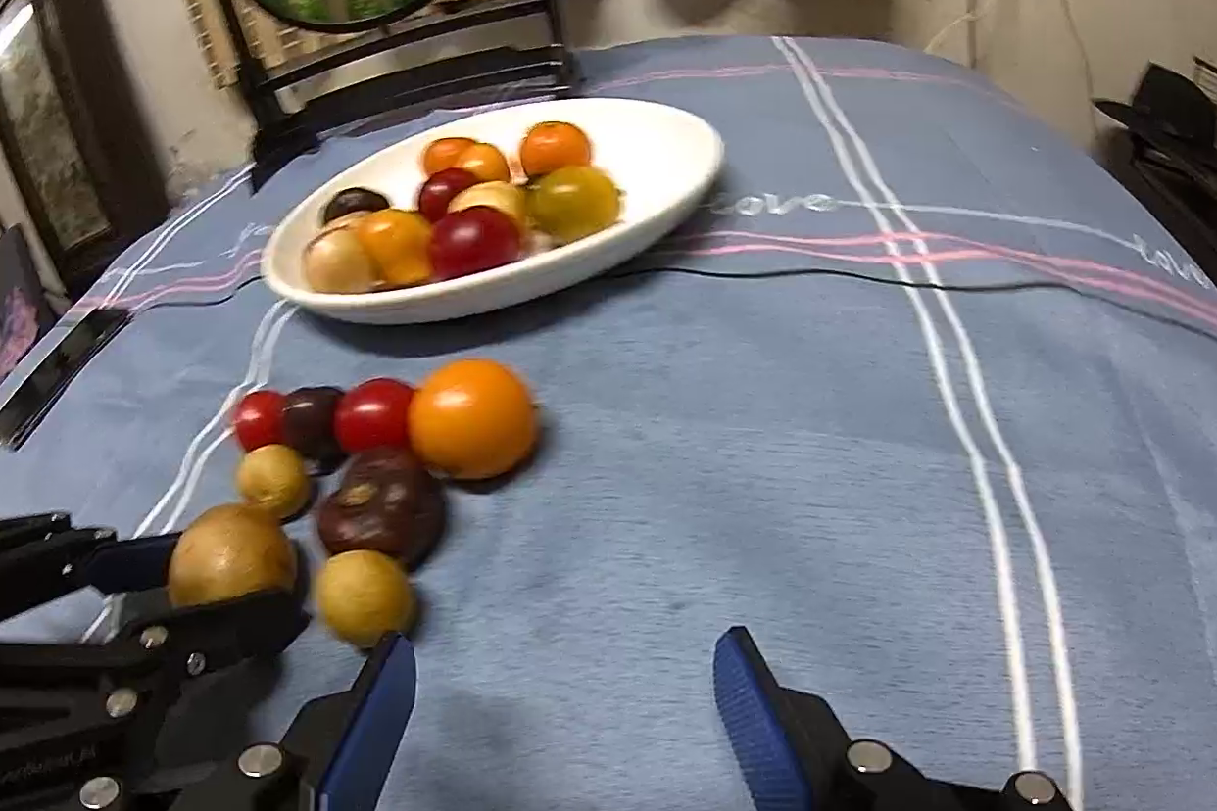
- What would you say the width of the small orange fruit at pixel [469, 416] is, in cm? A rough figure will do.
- 4cm
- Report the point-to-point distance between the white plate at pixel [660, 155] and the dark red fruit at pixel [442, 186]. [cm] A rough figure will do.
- 13cm
